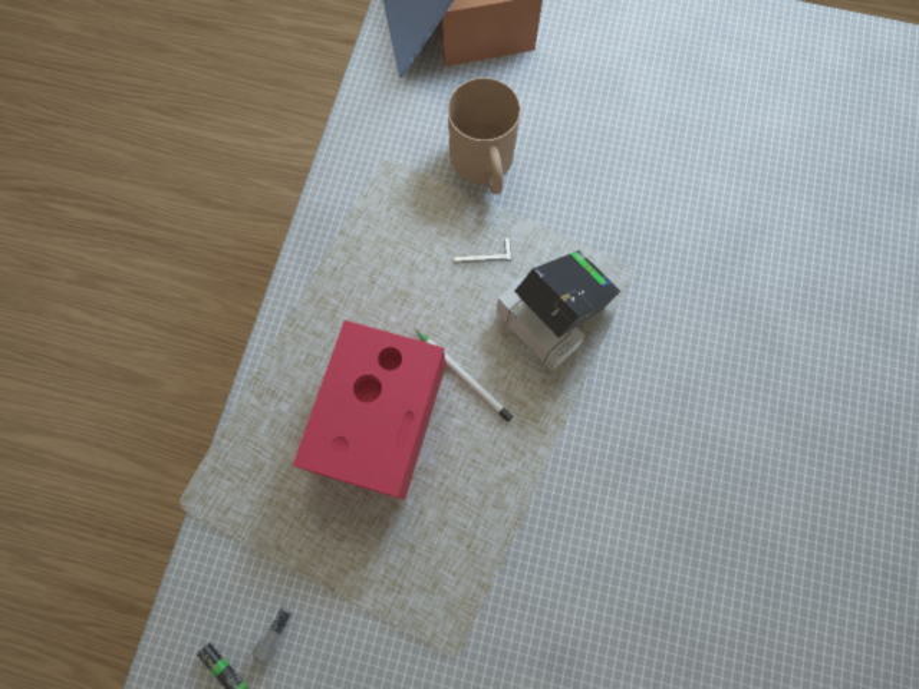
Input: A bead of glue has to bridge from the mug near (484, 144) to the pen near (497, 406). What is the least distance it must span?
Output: 158mm.
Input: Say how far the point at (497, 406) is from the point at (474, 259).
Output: 155mm.
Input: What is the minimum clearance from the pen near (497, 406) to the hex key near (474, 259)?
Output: 81mm.
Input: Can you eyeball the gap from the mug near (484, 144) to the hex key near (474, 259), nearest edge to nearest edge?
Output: 45mm.
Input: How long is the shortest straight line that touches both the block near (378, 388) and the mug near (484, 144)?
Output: 175mm.
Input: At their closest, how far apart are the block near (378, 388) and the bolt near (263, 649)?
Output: 117mm.
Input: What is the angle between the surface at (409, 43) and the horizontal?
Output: 58 deg.
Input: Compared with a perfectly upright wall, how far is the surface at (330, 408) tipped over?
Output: 90 deg.
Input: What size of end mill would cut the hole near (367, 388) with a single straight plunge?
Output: 25mm.
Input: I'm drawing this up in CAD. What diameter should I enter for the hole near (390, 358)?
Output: 22mm.
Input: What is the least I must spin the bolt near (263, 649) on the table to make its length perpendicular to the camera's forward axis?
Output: 63 deg.
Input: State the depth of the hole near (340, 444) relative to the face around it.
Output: 3mm.
